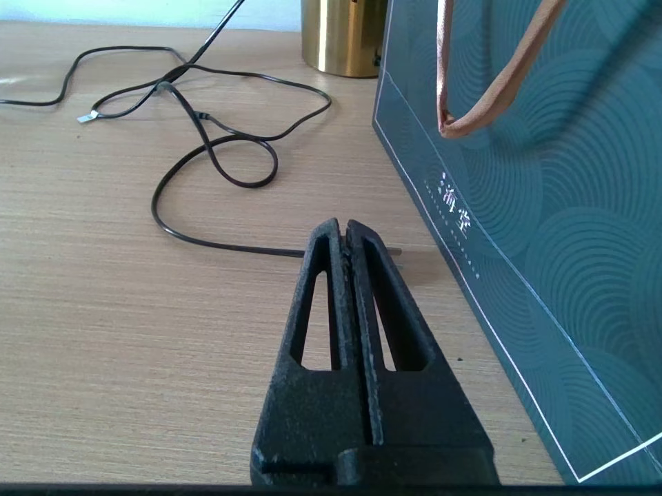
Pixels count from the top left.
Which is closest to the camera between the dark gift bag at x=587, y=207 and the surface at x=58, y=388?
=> the dark gift bag at x=587, y=207
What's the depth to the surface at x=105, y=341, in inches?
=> 10.2 in
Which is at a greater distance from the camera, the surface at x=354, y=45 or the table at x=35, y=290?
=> the surface at x=354, y=45
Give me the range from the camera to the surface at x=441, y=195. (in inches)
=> 12.3 in
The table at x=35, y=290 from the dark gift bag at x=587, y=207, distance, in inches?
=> 12.4 in
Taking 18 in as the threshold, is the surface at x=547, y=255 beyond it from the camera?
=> no
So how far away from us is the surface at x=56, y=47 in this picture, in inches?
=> 21.2 in
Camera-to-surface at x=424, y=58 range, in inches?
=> 11.8 in
